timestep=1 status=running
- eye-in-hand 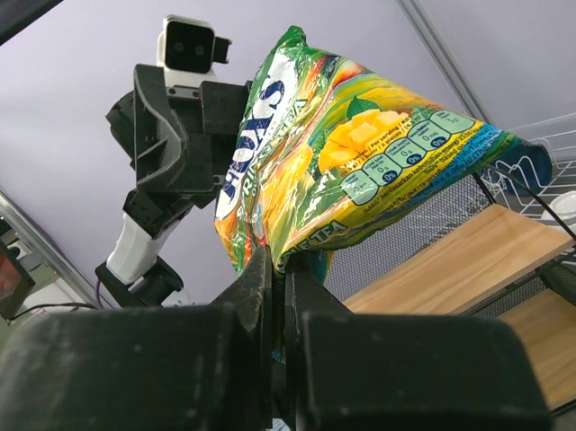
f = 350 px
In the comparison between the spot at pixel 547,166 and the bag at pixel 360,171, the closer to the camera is the bag at pixel 360,171.
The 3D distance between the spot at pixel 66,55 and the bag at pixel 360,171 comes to 87.8 centimeters.
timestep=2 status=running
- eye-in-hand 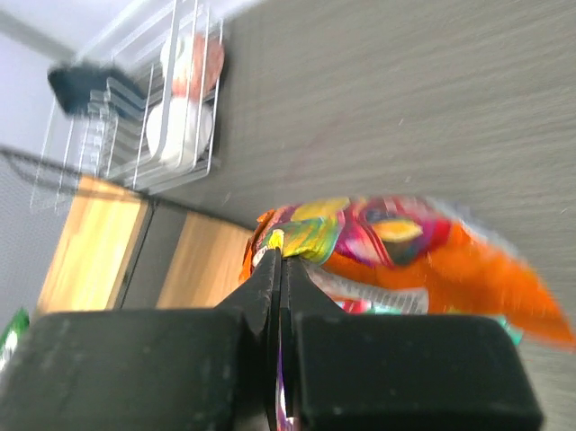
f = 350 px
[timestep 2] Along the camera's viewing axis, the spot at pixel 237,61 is 55.0 centimeters out.
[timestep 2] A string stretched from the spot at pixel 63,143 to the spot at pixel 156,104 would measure 27.8 centimeters.
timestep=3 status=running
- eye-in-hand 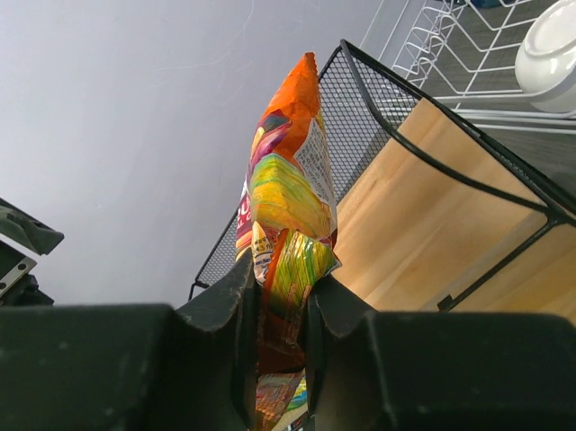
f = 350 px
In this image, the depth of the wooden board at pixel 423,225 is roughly 22.3 centimeters.
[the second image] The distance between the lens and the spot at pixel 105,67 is 59.1 centimeters.
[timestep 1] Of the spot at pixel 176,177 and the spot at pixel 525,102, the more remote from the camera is the spot at pixel 525,102.
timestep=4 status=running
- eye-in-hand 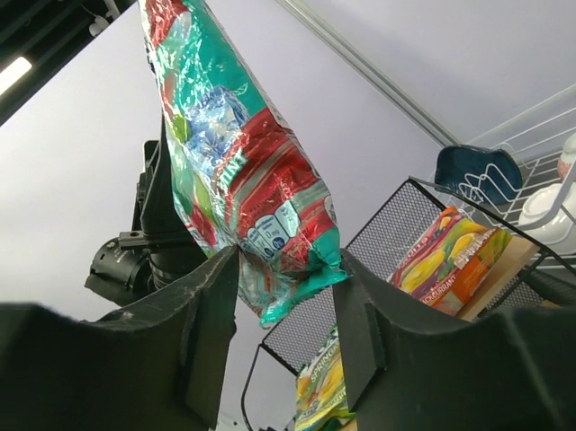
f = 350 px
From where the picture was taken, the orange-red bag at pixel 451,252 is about 30.3 centimeters away.
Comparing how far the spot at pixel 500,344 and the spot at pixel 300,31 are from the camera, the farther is the spot at pixel 300,31.
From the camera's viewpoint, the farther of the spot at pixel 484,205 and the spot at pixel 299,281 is the spot at pixel 484,205.
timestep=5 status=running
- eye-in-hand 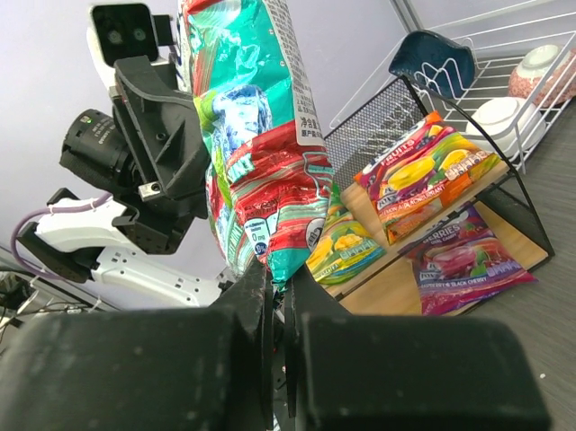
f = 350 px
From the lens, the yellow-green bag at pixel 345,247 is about 38.2 centimeters away.
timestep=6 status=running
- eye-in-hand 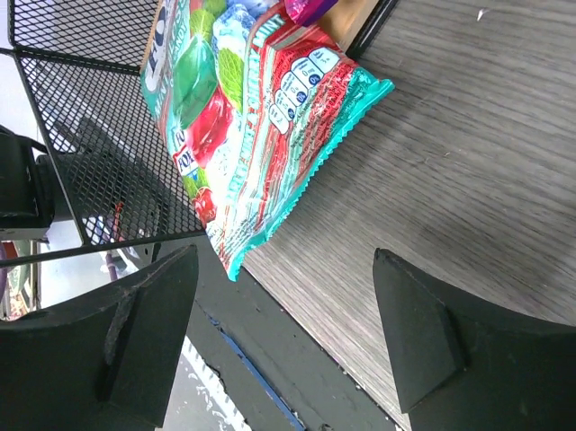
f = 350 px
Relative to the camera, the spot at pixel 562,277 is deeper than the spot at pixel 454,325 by 4.2 centimeters.
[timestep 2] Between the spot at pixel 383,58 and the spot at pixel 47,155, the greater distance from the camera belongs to the spot at pixel 47,155.
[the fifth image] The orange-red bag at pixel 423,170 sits 36.6 centimeters from the camera.
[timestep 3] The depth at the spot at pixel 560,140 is 33.8 centimeters.
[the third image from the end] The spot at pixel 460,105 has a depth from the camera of 77.6 centimeters.
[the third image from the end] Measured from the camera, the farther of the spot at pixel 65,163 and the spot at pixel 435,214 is the spot at pixel 65,163.
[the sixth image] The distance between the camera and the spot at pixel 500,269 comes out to 13.0 centimeters.
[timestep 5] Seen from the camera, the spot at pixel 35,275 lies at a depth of 67.0 centimeters.
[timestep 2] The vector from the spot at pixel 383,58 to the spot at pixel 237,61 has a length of 25.7 centimeters.
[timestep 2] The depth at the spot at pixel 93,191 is 36.9 centimeters.
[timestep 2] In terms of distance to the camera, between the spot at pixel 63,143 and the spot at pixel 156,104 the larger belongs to the spot at pixel 63,143.
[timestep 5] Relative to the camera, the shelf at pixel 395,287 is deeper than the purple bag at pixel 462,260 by 8.4 centimeters.
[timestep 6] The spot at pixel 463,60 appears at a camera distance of 12.9 centimeters.
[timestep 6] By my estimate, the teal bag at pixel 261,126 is 15.0 centimeters from the camera.
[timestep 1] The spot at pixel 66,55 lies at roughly 75.0 centimeters from the camera.
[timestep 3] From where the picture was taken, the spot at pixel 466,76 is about 46.5 centimeters away.
